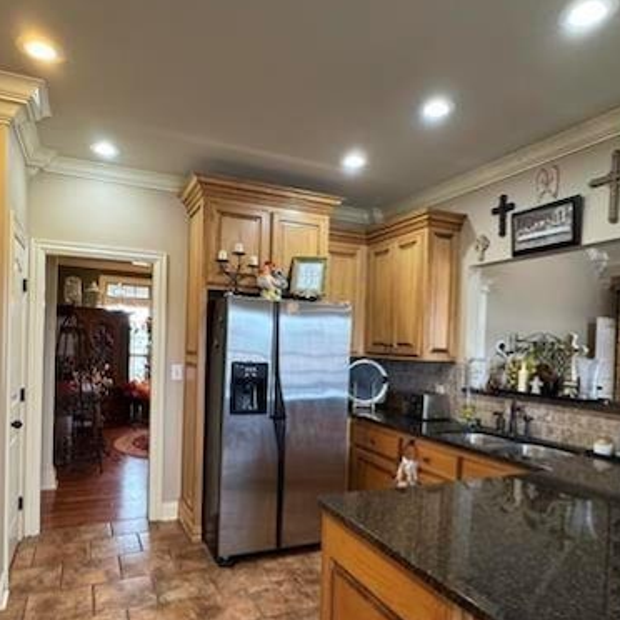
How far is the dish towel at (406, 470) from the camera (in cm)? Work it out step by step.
Edge pixels: (405, 455), (405, 488)
True size ≈ 15.2 cm
Size in the image = 488 - 455 = 33 px
Focal length ≈ 490 px
Depth = focal length * true size / size in the image = 490 * 15.2 / 33 = 225.7 cm
